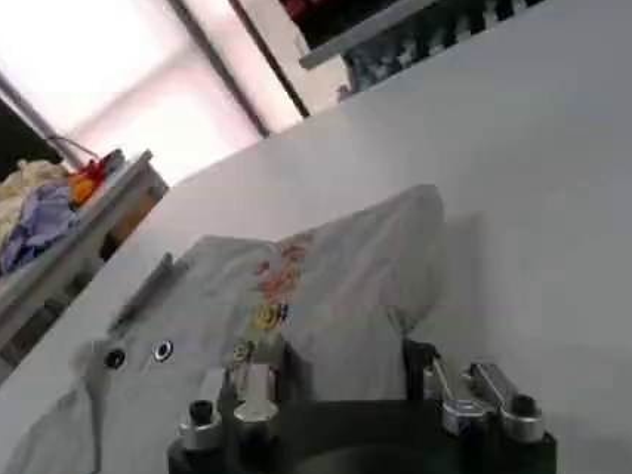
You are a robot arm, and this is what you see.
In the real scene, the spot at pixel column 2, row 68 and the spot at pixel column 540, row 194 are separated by 306 cm, point to point.
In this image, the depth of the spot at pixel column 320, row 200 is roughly 37 cm.
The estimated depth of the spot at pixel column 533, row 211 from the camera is 23 cm.
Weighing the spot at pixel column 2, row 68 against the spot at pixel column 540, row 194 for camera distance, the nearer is the spot at pixel column 540, row 194.
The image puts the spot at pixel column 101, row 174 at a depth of 122 cm.
